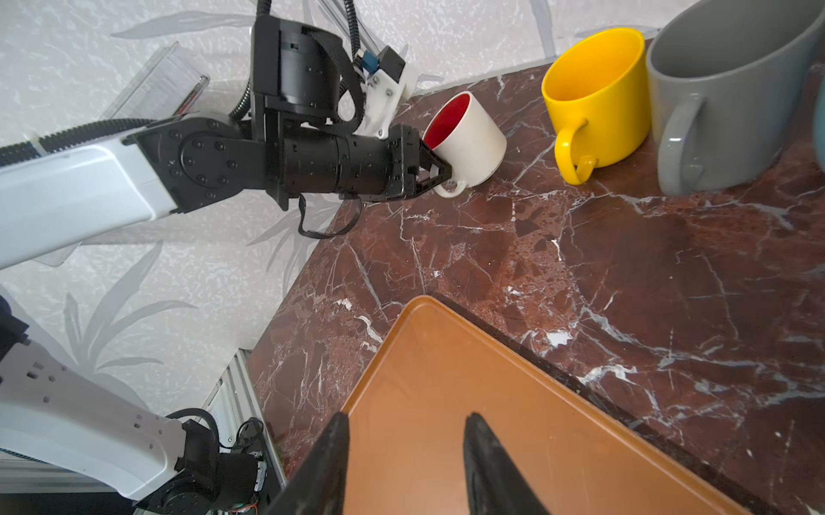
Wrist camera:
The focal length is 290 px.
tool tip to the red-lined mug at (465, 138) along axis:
302 millimeters
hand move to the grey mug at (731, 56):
253 millimeters right; 118 millimeters up; 196 millimeters forward
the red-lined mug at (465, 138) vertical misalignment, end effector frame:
54 millimeters up
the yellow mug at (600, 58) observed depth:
289 millimeters
